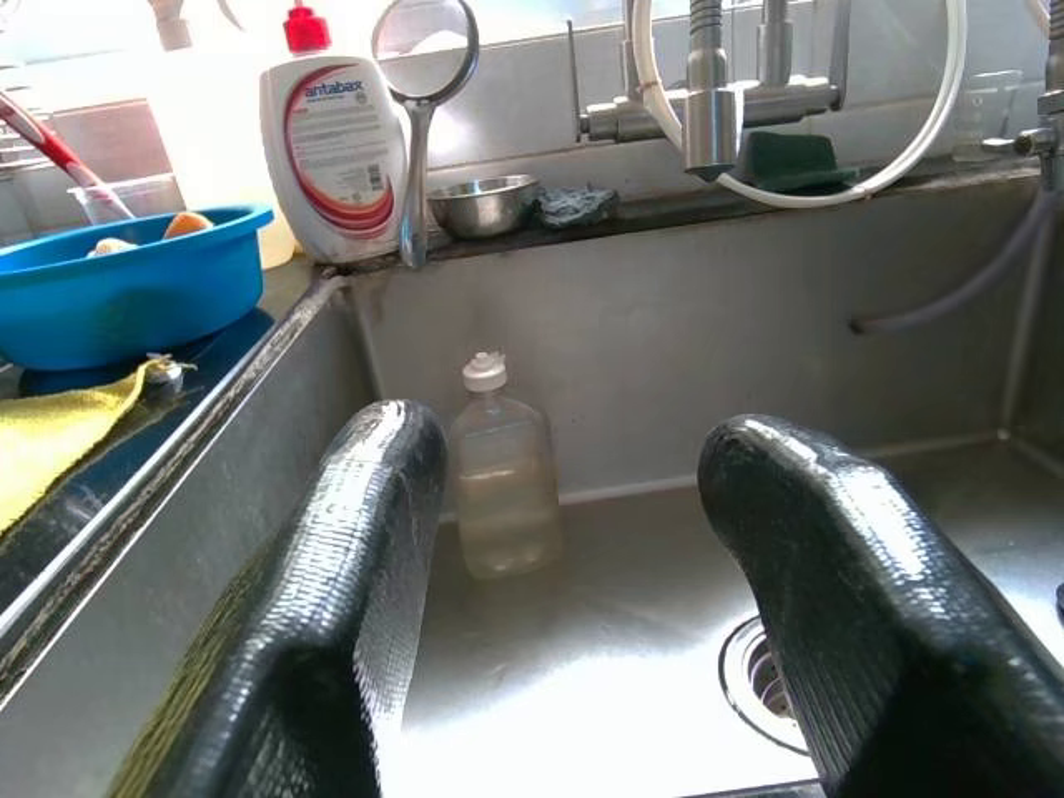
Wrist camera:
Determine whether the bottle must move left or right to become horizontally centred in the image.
right

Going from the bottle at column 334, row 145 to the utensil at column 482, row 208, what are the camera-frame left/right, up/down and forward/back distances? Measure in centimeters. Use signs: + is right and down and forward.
[9.9, 3.7, 2.5]

